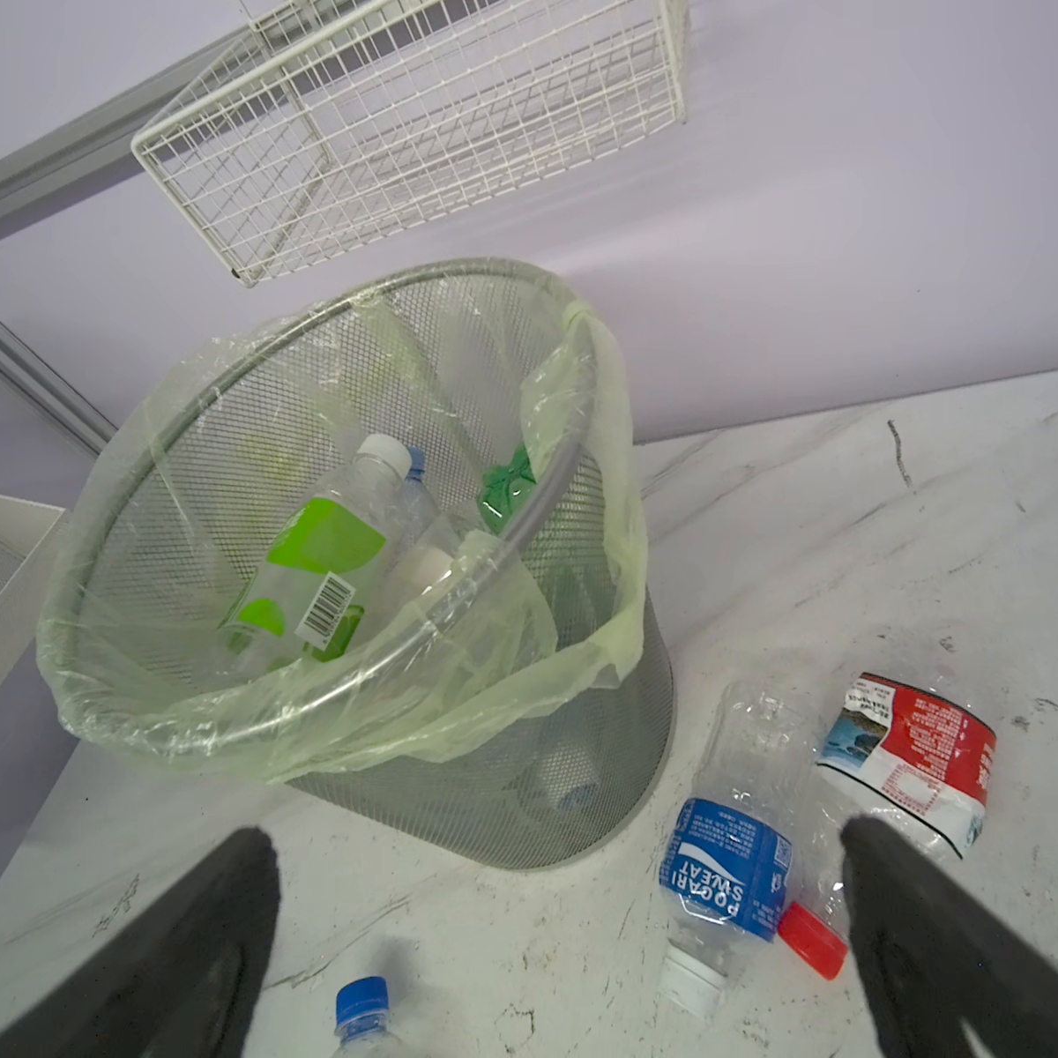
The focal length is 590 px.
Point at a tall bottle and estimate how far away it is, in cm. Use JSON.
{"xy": [728, 850], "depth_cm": 31.1}
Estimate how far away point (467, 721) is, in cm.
19.8
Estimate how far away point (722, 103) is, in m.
0.402
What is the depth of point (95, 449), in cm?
73.8
